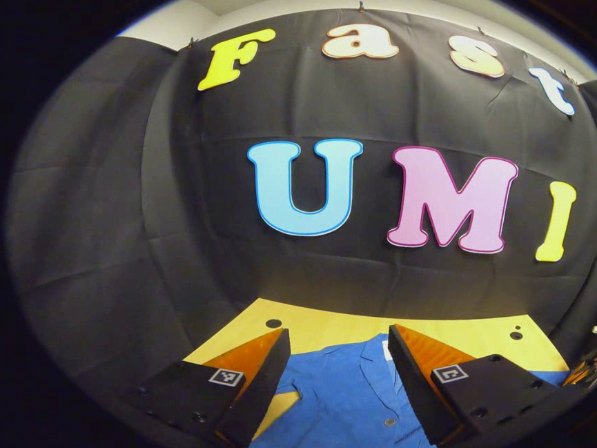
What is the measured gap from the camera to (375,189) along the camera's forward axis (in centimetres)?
53.1

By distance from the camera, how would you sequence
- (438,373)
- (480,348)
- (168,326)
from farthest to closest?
(168,326)
(480,348)
(438,373)

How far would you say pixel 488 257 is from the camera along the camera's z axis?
44.7 centimetres

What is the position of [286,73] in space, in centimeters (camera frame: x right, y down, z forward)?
(-6.0, -51.2, 51.9)

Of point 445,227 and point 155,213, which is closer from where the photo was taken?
point 445,227

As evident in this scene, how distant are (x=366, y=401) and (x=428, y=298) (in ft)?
1.31

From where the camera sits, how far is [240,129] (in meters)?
0.62

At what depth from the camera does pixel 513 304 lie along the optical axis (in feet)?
1.42

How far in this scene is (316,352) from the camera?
519mm

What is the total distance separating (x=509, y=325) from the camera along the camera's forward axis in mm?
410

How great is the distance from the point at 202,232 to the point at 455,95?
3.141 feet

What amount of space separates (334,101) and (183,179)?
2.018 ft

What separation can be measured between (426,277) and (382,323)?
0.776ft

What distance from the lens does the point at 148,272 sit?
0.69 meters

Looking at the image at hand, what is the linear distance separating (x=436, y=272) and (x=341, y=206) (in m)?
0.35

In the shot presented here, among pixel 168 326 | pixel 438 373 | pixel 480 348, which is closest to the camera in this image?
pixel 438 373

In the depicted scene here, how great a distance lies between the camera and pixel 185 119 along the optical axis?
69.4cm

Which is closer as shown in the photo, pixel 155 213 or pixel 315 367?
pixel 315 367

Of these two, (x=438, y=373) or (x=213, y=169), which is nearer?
(x=438, y=373)

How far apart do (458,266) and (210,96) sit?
1036mm

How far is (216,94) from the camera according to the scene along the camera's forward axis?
0.62 m

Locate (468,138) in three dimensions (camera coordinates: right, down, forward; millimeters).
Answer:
(397, -249, 381)

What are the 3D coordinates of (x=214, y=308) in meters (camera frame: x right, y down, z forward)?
(-0.381, 0.406, 0.858)
